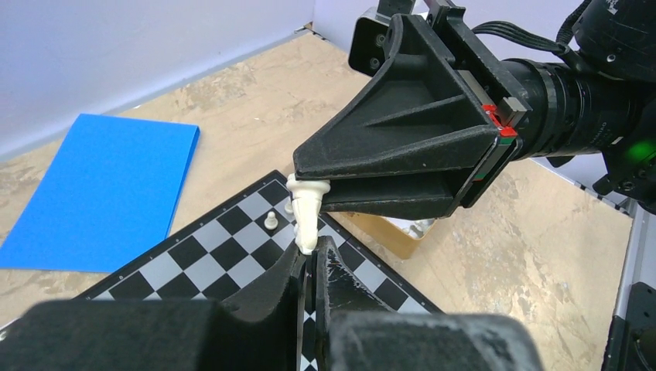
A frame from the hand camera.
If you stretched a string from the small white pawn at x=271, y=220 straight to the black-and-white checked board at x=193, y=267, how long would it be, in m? ~0.097 meters
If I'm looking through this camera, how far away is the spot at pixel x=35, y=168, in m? ~0.419 meters
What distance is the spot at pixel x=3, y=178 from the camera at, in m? ~0.404 meters
